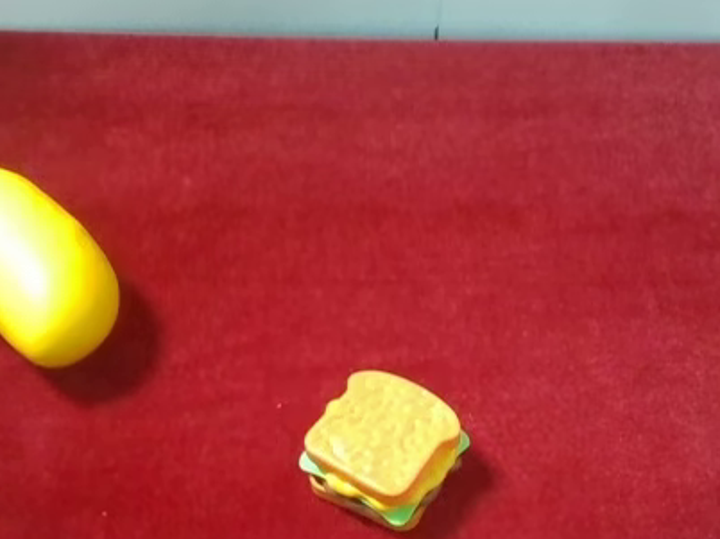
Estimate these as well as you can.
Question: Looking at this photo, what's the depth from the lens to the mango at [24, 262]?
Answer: 0.464 m

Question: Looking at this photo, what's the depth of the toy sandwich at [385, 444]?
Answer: 0.422 m

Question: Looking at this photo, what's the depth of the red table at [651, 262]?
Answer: 0.532 m

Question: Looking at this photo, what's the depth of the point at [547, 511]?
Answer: 0.432 m

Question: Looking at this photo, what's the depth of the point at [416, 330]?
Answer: 0.502 m

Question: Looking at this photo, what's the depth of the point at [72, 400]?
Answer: 0.476 m

